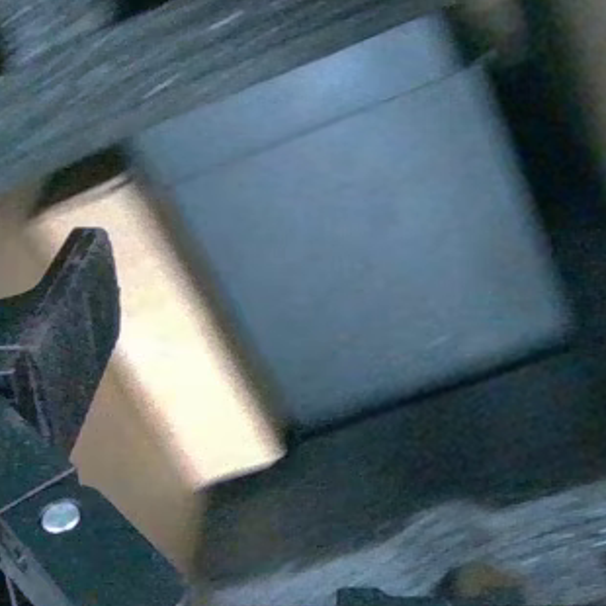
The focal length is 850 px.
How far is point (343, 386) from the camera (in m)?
0.451
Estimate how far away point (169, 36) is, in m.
0.254
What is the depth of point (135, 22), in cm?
25.2
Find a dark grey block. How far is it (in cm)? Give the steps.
Position in the image: (366, 217)
Endpoints: (206, 296), (519, 169)
Span in pixels = √((519 - 206)² + (296 - 169)²) = 338 px
Physical span ≈ 16.6 cm
Distance from the camera = focal length × physical span / span in pixels = 850 × 16.6 / 338 = 41.7 cm
